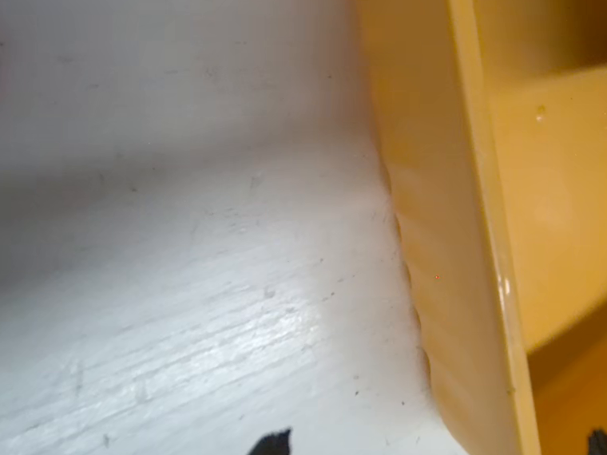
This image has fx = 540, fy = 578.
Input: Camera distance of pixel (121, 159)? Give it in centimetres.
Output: 14.0 centimetres
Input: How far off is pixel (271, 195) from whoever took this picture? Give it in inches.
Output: 6.1 inches
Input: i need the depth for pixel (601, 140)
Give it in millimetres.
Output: 194 millimetres
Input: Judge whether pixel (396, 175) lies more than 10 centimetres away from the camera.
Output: yes
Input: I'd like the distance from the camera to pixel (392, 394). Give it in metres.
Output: 0.186 metres
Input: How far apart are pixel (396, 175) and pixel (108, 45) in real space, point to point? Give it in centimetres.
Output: 7.8 centimetres
